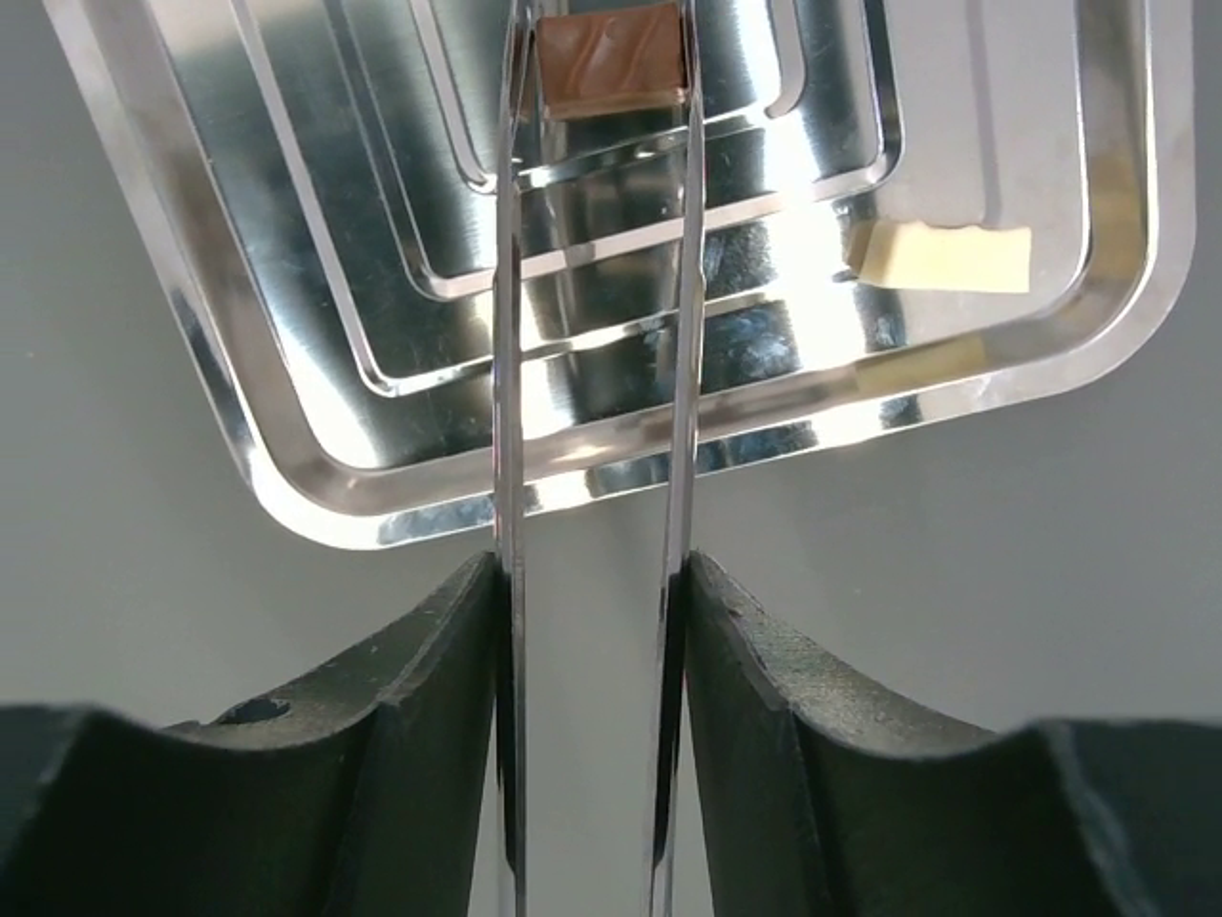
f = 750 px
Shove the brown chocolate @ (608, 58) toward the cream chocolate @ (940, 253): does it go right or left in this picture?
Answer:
right
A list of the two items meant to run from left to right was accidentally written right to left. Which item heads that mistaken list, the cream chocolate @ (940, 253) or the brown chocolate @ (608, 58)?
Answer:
the cream chocolate
